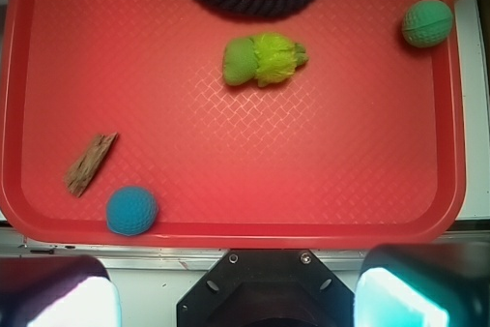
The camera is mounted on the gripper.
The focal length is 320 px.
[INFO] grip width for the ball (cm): 4.2
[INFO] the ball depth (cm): 25.4
